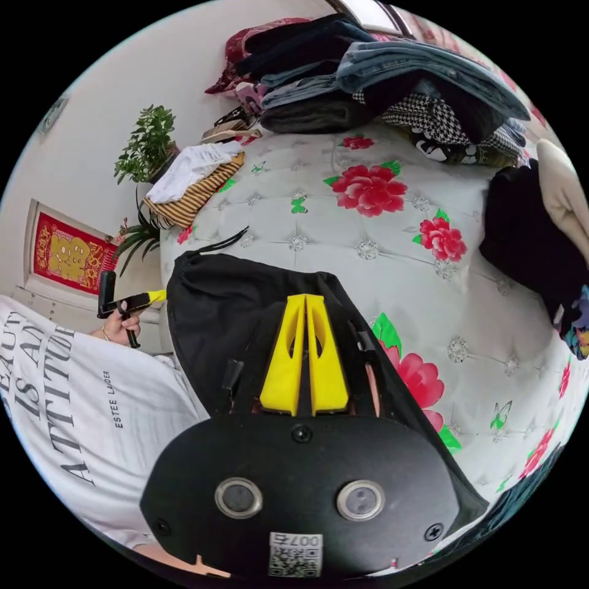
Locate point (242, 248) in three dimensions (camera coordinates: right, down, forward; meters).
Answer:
(-0.138, -0.133, 0.423)

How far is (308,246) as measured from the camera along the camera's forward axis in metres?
0.352

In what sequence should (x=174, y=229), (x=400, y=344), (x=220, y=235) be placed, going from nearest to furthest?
(x=400, y=344)
(x=220, y=235)
(x=174, y=229)

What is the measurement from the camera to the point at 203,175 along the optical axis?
19.08 inches

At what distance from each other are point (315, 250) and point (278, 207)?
17.6 cm

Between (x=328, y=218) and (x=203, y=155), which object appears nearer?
(x=328, y=218)

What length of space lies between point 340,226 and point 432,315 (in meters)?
0.247

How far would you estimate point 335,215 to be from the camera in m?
0.345

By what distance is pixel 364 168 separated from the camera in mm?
341

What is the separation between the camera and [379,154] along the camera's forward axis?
332 mm

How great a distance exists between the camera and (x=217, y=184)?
0.518 meters

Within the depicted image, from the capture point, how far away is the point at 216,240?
1.549 feet

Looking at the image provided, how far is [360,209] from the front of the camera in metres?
0.325

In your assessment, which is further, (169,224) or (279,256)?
(169,224)

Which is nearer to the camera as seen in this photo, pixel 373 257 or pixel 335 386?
pixel 335 386

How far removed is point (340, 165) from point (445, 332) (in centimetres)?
45.7

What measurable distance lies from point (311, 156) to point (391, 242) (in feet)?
1.219

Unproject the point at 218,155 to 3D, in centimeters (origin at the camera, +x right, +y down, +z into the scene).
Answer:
(-29.8, -55.4, 48.6)

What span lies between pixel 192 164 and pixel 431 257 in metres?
0.825

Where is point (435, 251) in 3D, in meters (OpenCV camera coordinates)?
(0.263, -0.089, 0.251)

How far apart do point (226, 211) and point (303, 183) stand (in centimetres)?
26.0

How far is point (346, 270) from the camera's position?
311mm

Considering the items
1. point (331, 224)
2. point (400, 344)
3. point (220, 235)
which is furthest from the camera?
point (220, 235)
